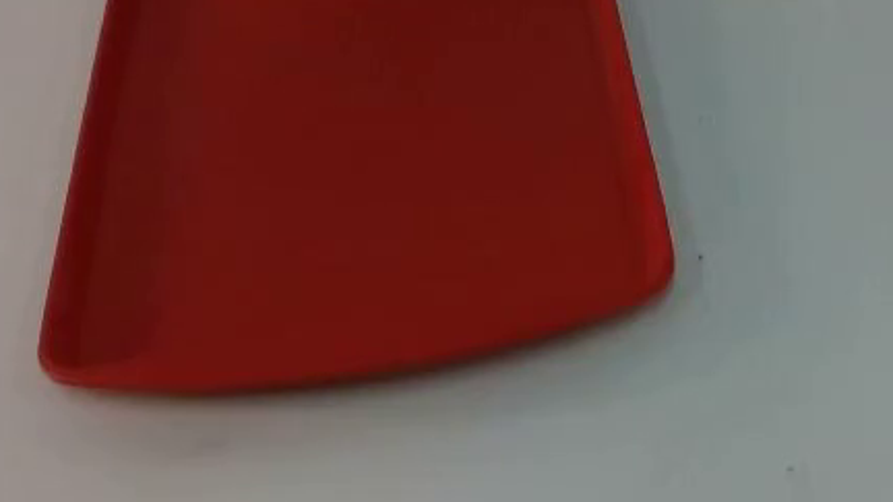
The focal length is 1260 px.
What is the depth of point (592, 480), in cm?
46.0
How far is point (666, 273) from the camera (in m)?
0.506
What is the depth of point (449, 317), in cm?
51.3
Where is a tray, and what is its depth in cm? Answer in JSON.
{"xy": [346, 100], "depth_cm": 60.7}
